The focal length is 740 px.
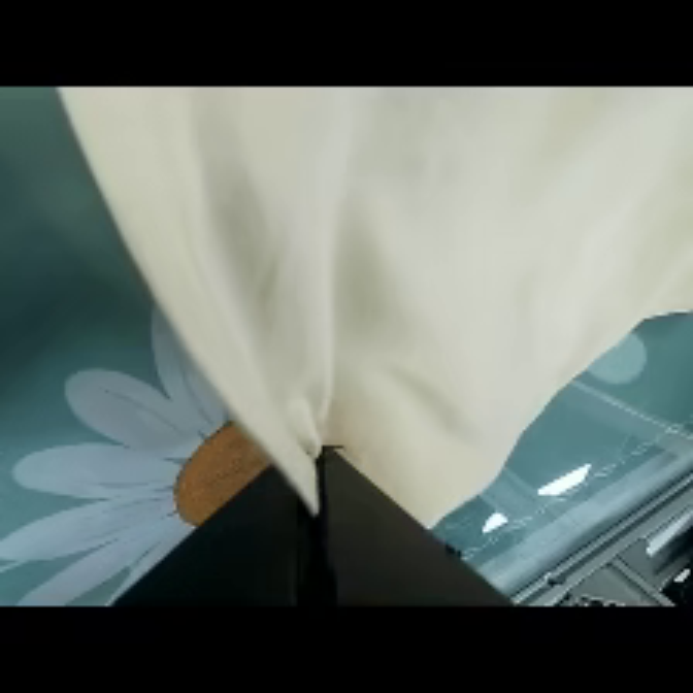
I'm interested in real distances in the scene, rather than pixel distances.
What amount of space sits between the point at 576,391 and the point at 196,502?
0.594 ft

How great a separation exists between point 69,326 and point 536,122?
12.1 cm

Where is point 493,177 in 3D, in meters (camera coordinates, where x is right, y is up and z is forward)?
(0.042, 0.044, 0.183)

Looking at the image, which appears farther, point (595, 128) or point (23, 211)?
point (595, 128)

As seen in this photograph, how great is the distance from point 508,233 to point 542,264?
24 mm

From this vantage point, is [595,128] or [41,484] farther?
[595,128]

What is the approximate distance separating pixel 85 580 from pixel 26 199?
98mm

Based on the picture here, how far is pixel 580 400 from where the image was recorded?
31.1 centimetres

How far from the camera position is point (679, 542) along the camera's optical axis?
60.9 cm

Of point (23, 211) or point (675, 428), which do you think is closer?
point (23, 211)

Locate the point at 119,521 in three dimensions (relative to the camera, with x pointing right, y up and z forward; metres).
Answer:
(-0.047, -0.038, 0.173)

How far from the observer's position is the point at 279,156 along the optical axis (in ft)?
0.463

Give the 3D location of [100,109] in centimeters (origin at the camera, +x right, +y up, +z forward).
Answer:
(-3.5, 3.9, 11.7)

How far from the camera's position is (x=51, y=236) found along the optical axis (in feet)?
0.407

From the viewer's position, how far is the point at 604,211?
22.4 cm

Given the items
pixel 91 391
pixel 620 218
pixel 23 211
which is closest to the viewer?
pixel 23 211

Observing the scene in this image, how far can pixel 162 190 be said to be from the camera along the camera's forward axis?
132mm

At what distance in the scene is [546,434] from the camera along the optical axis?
1.012ft

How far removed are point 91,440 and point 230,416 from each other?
3.4 cm

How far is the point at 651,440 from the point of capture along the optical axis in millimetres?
408

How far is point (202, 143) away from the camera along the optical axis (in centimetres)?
13.1

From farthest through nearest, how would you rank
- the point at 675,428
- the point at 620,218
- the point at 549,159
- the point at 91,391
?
the point at 675,428 → the point at 620,218 → the point at 549,159 → the point at 91,391

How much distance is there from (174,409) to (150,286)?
0.034m
